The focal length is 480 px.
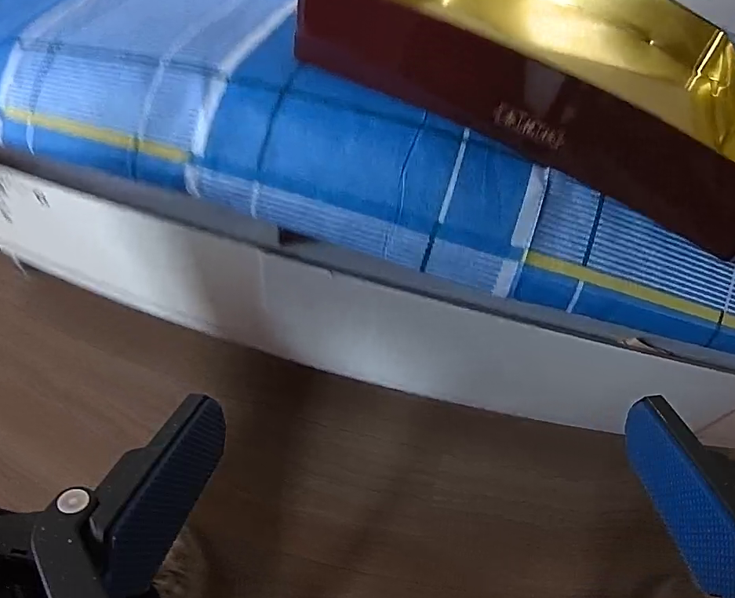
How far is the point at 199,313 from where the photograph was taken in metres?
0.47

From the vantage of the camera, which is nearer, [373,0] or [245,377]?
[373,0]

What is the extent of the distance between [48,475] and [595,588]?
2.211 ft

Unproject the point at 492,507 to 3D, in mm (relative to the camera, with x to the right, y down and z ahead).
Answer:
(140, 250, 520)

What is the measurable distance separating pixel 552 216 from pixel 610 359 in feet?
0.66

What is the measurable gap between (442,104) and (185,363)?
47.6 centimetres

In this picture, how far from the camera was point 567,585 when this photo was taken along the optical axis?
18.45 inches

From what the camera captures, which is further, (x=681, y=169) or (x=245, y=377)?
(x=245, y=377)

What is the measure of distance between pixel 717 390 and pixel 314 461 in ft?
1.42

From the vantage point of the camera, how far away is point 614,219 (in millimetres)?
216

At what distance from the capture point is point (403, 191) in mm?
225

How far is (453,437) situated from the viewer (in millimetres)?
563

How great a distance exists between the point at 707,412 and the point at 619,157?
36.6cm

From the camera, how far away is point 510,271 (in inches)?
9.06

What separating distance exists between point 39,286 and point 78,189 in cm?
33.0

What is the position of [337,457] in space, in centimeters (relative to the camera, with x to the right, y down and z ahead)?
(-3.7, 18.3, 53.6)

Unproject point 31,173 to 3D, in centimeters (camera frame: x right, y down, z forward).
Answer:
(-31.9, -10.6, 35.9)

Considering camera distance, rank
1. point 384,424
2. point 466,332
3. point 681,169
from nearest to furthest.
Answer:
point 681,169 < point 466,332 < point 384,424

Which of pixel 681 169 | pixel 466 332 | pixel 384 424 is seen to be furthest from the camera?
pixel 384 424

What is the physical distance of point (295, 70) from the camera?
23.1 centimetres

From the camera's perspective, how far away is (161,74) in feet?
0.75

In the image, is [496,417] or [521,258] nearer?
[521,258]

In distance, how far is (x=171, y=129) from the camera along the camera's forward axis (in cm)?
23.3
